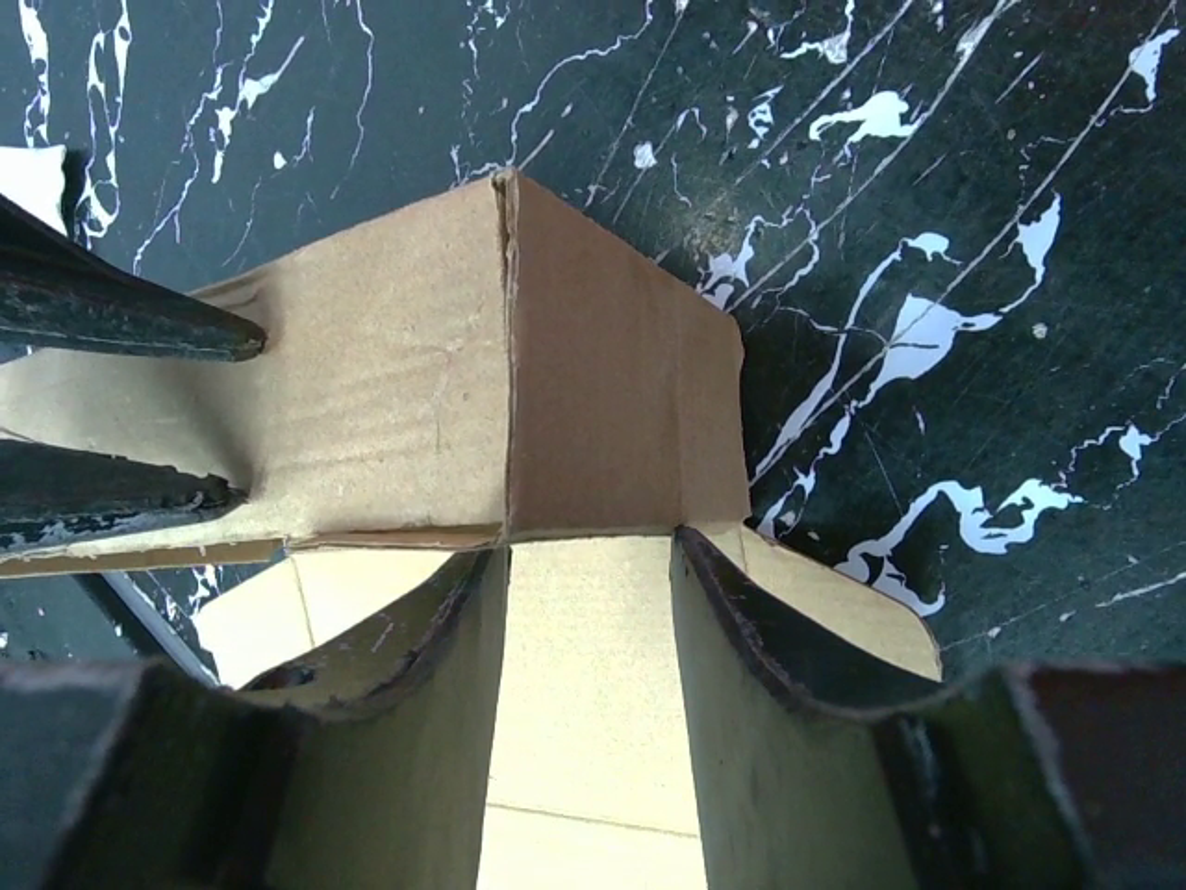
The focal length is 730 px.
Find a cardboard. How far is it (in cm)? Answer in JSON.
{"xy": [479, 371], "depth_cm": 10.7}
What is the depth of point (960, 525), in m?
0.160
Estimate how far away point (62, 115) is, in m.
0.299
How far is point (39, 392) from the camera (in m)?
0.168
